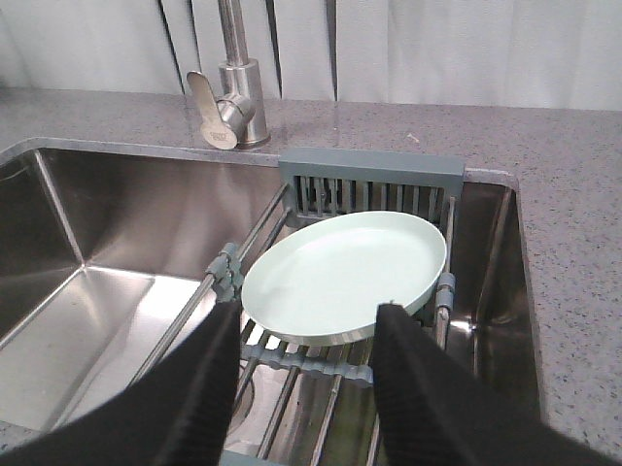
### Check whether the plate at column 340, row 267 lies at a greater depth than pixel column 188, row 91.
No

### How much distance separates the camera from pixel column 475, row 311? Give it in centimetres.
51.5 centimetres

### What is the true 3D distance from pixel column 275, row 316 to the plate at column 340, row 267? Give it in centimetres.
8.1 centimetres

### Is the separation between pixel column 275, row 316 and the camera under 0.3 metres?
No

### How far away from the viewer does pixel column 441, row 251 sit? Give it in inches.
15.8 inches

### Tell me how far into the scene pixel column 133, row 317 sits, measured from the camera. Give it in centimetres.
61.9 centimetres

